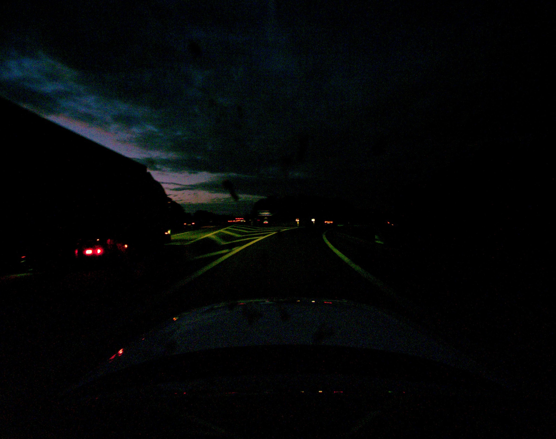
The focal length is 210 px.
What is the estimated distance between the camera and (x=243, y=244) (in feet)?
38.5

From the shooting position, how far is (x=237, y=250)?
9693 mm

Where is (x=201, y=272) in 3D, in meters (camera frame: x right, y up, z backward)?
(-2.24, -1.48, -5.81)

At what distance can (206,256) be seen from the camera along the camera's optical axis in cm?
834

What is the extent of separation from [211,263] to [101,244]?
3.78m

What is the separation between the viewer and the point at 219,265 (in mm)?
6706

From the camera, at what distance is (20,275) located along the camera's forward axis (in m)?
5.11

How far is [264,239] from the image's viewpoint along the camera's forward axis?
14651mm

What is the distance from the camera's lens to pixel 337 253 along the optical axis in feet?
29.7

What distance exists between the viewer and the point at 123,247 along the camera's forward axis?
8.06 metres

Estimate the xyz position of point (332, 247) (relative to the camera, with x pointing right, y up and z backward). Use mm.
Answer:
(2770, -1562, -11428)

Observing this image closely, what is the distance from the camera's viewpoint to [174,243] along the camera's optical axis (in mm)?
13152

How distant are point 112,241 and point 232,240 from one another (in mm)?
6960

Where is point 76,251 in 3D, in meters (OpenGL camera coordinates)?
(-5.71, -0.91, -5.80)
